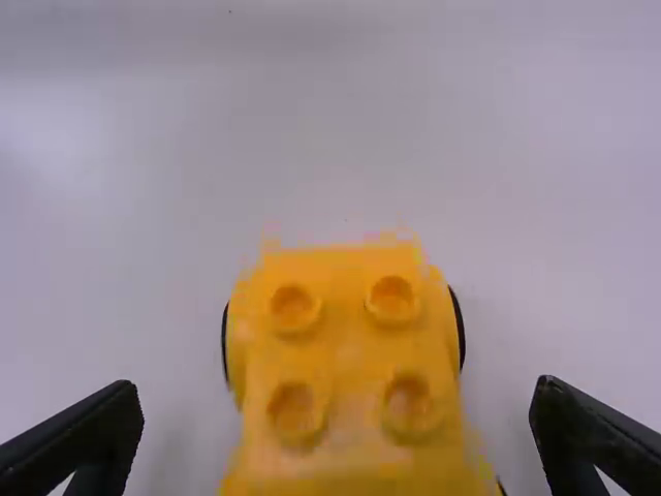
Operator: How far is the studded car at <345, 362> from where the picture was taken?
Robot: ~0.070 m.
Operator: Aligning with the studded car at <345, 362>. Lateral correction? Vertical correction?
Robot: 0.002 m right / 0.025 m up.
